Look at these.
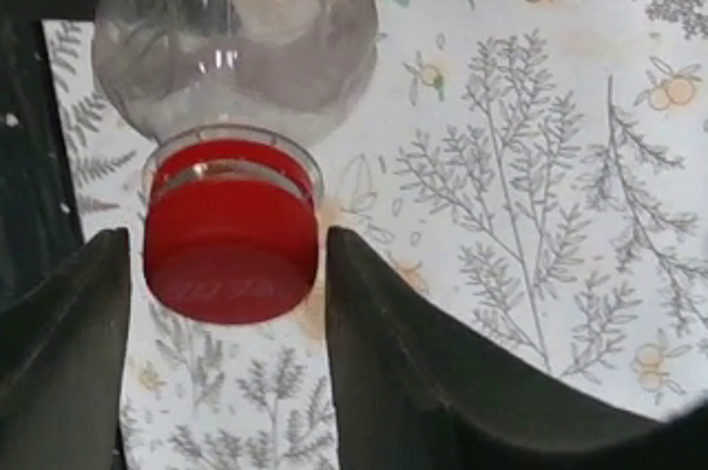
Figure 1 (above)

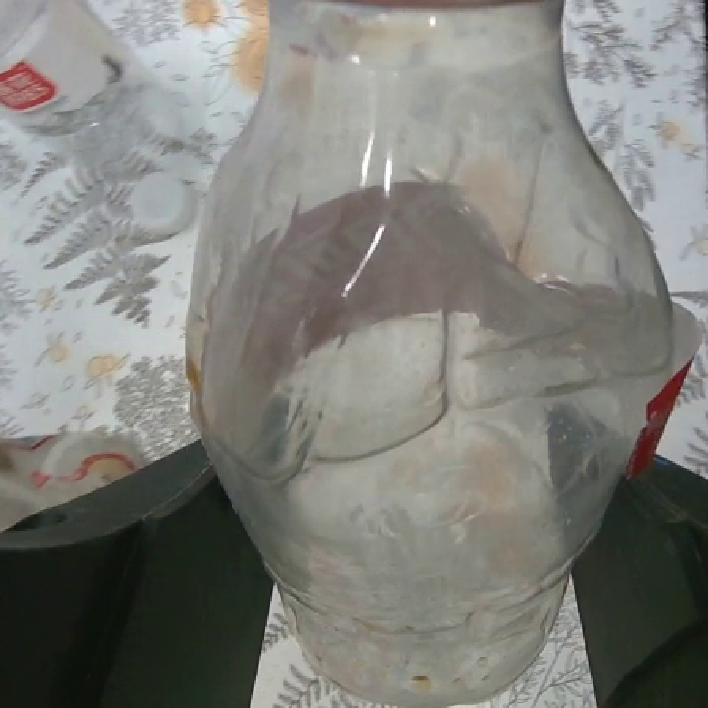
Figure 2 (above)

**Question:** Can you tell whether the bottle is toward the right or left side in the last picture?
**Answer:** Left

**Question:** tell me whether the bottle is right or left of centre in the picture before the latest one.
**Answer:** Left

